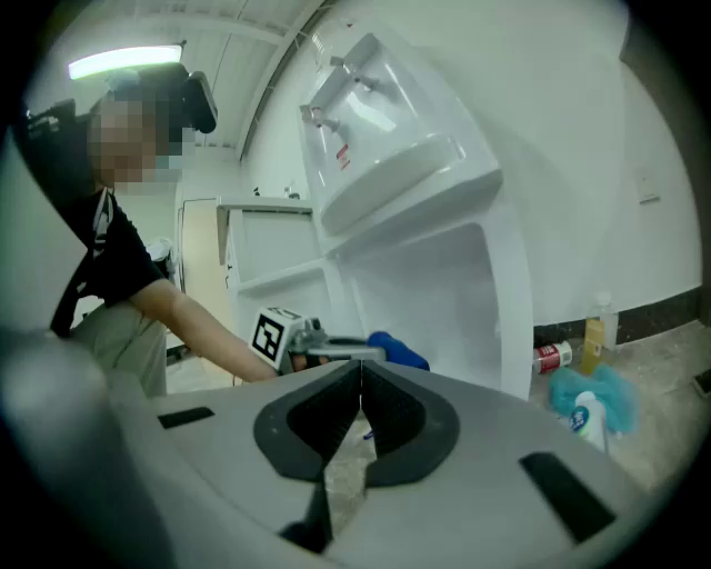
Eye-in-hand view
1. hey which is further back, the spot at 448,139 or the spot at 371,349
the spot at 371,349
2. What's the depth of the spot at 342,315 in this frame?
~32.8 cm
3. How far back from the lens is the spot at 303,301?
~37.6 cm
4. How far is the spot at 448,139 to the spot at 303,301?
~38.0 cm
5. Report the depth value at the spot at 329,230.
~27.3 cm
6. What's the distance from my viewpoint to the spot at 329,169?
~30.2 cm
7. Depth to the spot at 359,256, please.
~30.5 cm
